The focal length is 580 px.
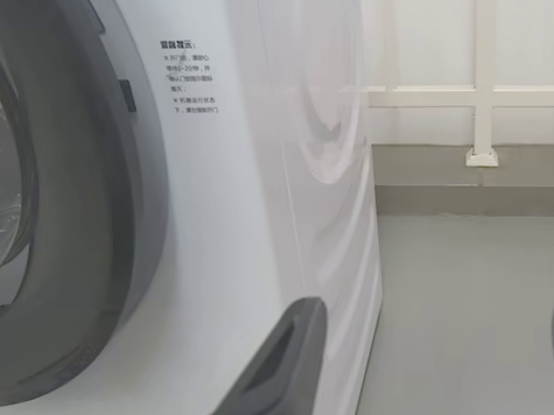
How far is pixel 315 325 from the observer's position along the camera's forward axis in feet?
0.31

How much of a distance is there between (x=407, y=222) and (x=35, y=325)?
0.86m

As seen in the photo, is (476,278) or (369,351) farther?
(476,278)

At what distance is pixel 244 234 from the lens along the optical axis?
434 millimetres

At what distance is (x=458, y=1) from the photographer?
3.993ft

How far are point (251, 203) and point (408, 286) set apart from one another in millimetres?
634

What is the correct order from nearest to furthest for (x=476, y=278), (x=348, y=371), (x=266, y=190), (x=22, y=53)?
(x=22, y=53), (x=266, y=190), (x=348, y=371), (x=476, y=278)

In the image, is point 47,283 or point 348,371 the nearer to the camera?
point 47,283

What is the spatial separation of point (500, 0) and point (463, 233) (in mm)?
504

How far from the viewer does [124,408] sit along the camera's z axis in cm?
55.2

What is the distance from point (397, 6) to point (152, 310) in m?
1.00

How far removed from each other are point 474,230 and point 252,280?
2.614ft

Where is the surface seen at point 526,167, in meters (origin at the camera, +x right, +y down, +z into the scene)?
(0.549, -0.097, 1.223)

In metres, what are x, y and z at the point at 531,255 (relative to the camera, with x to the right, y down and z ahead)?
(0.468, 0.086, 1.009)

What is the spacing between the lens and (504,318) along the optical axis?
0.85 metres

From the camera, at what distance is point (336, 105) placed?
2.017ft

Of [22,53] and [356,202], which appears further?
[356,202]

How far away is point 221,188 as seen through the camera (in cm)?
42.3

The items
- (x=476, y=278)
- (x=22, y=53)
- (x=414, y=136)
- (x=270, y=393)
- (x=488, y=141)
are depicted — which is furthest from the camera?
(x=414, y=136)

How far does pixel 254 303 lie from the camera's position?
459mm

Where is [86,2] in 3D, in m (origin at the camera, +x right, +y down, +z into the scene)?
(-0.102, -0.112, 0.367)

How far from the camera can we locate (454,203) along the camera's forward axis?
1.20 metres

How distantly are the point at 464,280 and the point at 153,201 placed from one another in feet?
2.30
